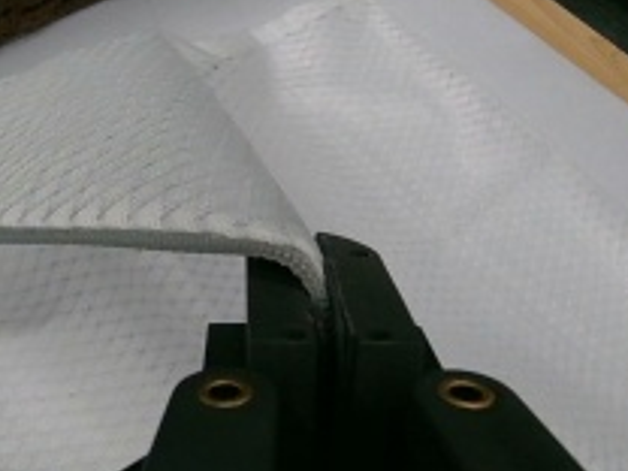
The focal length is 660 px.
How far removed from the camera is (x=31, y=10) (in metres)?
0.278

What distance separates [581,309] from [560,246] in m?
0.031

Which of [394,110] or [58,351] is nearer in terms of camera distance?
[58,351]

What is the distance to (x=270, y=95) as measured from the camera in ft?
1.001

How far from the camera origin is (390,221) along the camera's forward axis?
11.13 inches

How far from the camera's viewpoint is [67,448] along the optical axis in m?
0.203

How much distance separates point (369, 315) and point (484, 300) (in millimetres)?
196

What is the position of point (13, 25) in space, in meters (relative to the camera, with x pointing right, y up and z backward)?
(-0.131, 0.091, -0.277)

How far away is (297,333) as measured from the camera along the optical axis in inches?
3.34

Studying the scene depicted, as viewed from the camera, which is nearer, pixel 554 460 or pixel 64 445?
pixel 554 460

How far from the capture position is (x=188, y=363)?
0.227 meters

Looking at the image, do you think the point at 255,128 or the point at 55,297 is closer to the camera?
the point at 55,297

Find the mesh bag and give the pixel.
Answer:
[544,279]

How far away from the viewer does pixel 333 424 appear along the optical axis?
0.085m

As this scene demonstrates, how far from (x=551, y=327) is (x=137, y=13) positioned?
0.768 feet

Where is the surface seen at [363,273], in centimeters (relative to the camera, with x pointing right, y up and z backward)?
(0.7, -0.6, -10.2)

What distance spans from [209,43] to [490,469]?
0.285 m

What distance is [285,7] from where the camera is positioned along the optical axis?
1.120 feet
